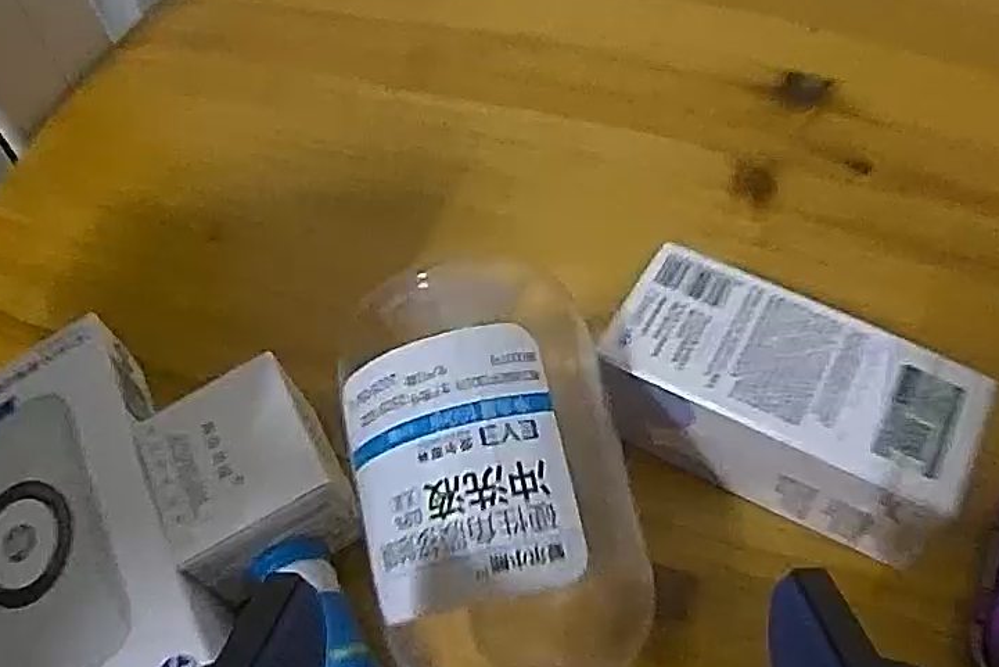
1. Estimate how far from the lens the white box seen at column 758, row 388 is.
Around 17.8 centimetres.
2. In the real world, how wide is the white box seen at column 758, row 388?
Around 4.7 centimetres.
